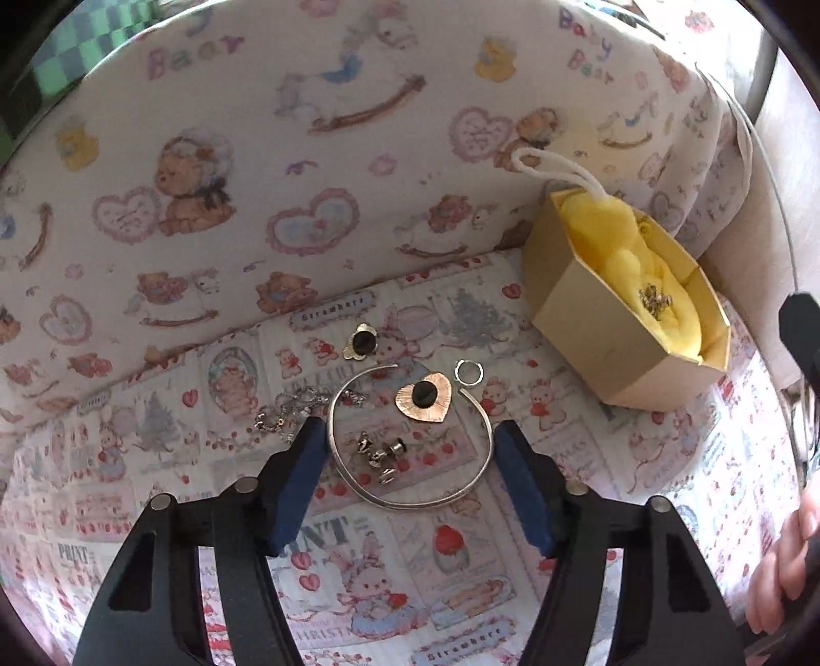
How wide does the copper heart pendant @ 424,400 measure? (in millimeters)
24 mm
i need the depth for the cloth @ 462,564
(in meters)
0.100 m
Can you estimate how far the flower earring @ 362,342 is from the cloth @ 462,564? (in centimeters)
10.5 cm
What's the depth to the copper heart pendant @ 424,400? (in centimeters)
13.1 cm
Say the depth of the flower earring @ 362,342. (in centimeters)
14.2 cm
